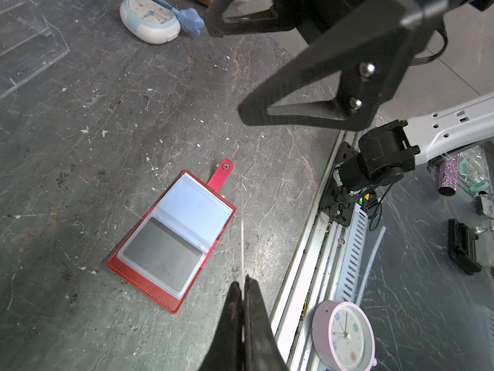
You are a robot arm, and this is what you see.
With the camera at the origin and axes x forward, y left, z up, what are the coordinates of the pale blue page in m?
(0.313, 0.076, -0.042)
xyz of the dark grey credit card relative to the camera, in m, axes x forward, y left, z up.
(0.272, 0.108, -0.096)
